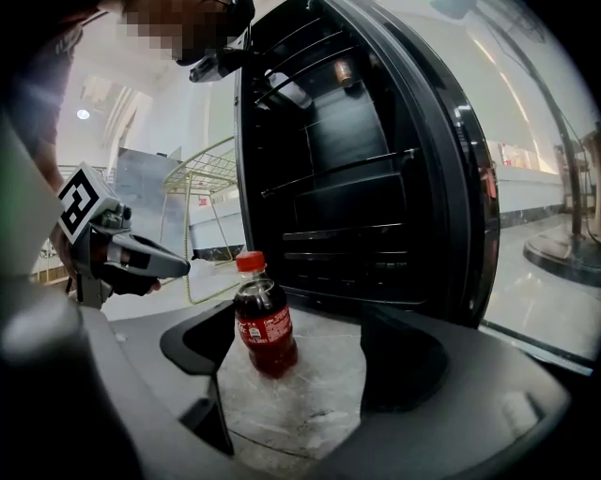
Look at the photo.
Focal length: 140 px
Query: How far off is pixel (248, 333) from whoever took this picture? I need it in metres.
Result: 0.120 m.
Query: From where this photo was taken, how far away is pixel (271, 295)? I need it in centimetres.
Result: 13.1 cm.
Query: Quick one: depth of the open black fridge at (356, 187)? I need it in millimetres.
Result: 325 mm.
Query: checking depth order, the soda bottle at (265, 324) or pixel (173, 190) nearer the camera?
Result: The soda bottle at (265, 324).
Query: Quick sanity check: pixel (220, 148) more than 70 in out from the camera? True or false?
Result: False.
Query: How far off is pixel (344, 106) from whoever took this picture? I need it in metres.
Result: 0.414 m.
